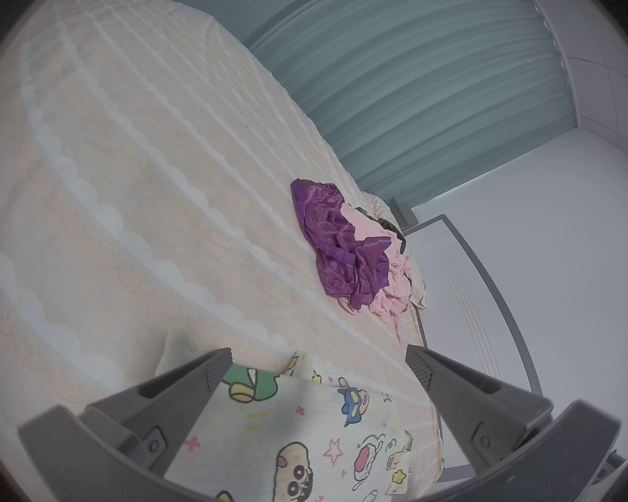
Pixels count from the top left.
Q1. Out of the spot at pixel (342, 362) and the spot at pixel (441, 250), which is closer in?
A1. spot at pixel (342, 362)

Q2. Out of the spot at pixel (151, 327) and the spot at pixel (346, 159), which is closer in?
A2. spot at pixel (151, 327)

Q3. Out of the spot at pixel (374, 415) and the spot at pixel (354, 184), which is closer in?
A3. spot at pixel (374, 415)

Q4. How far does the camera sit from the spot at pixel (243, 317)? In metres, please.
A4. 0.15

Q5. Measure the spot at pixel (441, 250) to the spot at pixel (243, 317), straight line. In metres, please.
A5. 1.24

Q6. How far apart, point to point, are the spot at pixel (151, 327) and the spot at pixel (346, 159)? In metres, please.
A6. 1.47

